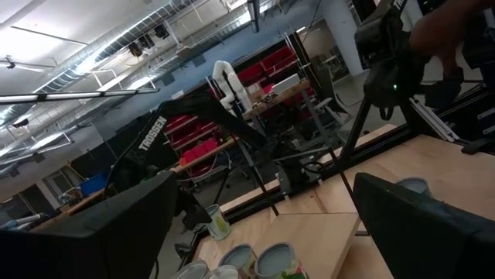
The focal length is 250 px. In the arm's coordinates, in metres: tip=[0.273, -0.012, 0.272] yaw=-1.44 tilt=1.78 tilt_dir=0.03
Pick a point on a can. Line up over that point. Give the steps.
Can: pixel (277, 266)
Spot straight below the gripper: below the picture
Offset right in the picture ≈ -0.061 m
Offset up in the picture ≈ 0.233 m
Picture right, in the arm's axes = (cos(yaw), sin(yaw)) = (cos(-1.44), sin(-1.44)) = (0.130, -0.991)
Picture up, in the arm's axes = (-sin(yaw), cos(yaw)) = (0.991, 0.130)
Move = offset right × picture right + offset up × picture up = -0.061 × (0.130, -0.991) + 0.233 × (0.991, 0.130) = (0.223, 0.091) m
Goal = tip + move = (0.273, -0.012) + (0.223, 0.091) = (0.496, 0.079) m
Distance to move = √(0.223² + 0.091²) = 0.241 m
Lined up to begin with (within 0.02 m)? 0.241 ≥ 0.02, so no
